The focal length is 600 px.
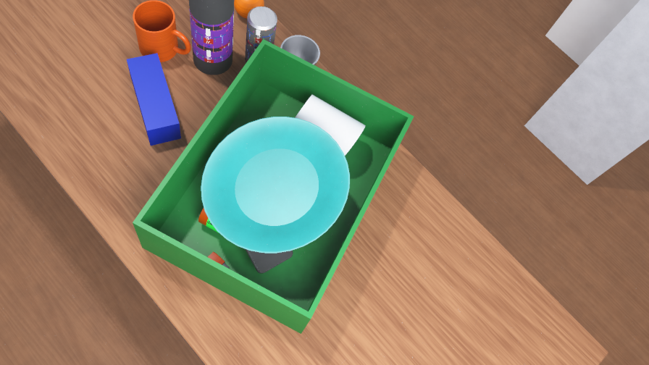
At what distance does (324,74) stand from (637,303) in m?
1.686

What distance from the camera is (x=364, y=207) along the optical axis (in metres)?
0.954

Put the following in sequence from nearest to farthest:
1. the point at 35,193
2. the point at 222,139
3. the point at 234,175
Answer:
the point at 234,175
the point at 222,139
the point at 35,193

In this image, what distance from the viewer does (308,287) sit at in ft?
3.299

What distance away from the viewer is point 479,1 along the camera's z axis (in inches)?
103.28

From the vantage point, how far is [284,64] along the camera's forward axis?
3.539 feet

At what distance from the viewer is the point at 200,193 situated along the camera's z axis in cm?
104.5

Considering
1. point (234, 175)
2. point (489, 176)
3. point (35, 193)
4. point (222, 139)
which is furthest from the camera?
point (489, 176)

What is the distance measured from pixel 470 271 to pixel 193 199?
507 millimetres

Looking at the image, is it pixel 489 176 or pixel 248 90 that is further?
pixel 489 176

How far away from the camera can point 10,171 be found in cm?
198.1

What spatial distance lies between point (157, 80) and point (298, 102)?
0.264m

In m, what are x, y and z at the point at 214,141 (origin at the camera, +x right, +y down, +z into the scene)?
(-0.196, -0.072, 1.055)

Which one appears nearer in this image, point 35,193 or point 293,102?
point 293,102

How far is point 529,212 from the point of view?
2224 mm

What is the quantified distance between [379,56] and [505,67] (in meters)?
0.541

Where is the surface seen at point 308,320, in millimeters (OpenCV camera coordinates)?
(-24, 204, 881)

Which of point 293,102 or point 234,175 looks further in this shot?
point 293,102

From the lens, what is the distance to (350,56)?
239.2cm

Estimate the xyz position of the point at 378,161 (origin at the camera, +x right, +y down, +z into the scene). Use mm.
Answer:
(102, -40, 1127)

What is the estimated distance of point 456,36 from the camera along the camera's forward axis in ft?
8.271

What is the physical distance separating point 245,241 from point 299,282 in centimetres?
14.4

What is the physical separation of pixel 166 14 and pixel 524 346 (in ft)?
2.885
